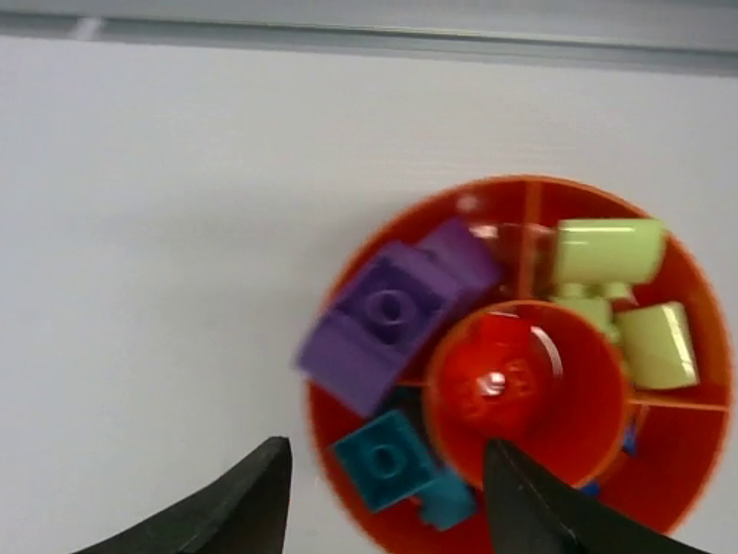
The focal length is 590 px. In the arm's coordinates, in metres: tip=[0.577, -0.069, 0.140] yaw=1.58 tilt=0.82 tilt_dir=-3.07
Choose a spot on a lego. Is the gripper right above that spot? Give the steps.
Lego: pixel (383, 456)
Spot straight below the gripper: (400, 414)
Gap right in the picture ≈ -0.006 m
Gap up in the picture ≈ -0.017 m
Picture right, in the arm's axes = (cos(yaw), sin(yaw)) = (cos(1.58), sin(1.58)) = (-0.009, 1.000)
Picture up, in the arm's axes = (-sin(yaw), cos(yaw)) = (-1.000, -0.009)
Move = gap right × picture right + gap up × picture up = -0.006 × (-0.009, 1.000) + (-0.017) × (-1.000, -0.009) = (0.017, -0.006) m
Target = tip + move = (0.577, -0.069) + (0.017, -0.006) = (0.594, -0.075) m
Length of the move = √(0.017² + (-0.006)²) = 0.018 m
Lined up (within 0.02 m)? 0.018 < 0.02, so yes
